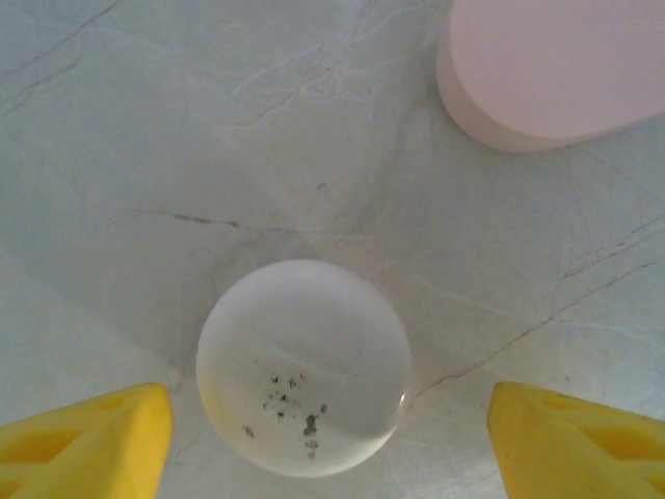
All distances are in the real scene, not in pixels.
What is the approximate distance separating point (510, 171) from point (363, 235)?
0.039 meters

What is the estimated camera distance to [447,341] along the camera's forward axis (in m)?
0.102

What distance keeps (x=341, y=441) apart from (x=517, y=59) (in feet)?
0.272

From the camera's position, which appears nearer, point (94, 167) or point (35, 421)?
point (35, 421)

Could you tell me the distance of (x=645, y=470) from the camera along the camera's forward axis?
0.189 ft

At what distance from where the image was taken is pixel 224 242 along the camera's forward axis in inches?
4.19

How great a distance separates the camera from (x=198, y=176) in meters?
0.106

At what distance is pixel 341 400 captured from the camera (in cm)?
8.6

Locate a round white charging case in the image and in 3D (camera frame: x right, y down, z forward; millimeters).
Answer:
[303, 366], at (-5, 24, 86)

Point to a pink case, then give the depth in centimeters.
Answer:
(551,73), 7.3 centimeters

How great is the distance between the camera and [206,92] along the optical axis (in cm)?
10.4

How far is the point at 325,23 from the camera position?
9.9 cm

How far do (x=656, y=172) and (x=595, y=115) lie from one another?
3.6 centimetres

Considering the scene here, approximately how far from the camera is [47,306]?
113mm

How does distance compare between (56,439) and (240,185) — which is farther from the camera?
(240,185)

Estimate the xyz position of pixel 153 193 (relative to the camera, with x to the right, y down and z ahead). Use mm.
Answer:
(-46, -15, 108)

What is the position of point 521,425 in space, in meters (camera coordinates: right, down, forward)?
(0.038, 0.034, 0.079)

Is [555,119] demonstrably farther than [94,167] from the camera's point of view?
No

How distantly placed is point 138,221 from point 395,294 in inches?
2.77
